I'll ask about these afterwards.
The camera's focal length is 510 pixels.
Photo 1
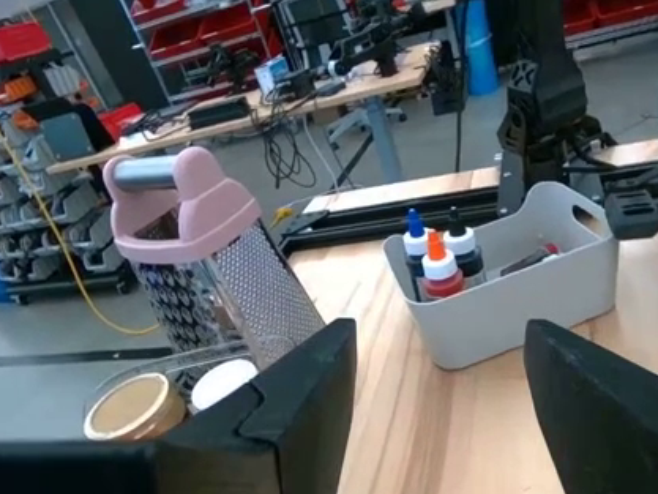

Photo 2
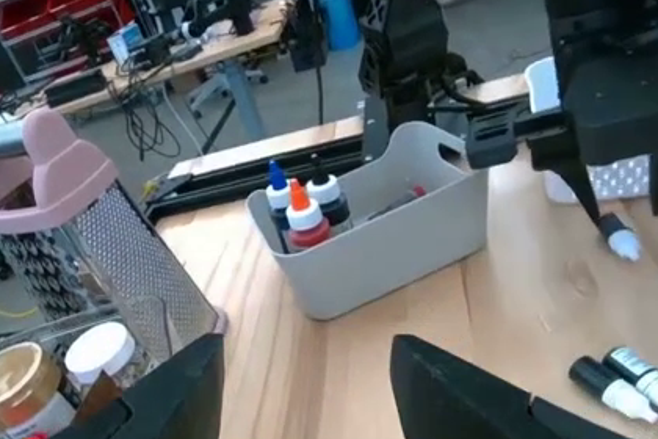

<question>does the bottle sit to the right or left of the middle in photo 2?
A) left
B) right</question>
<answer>B</answer>
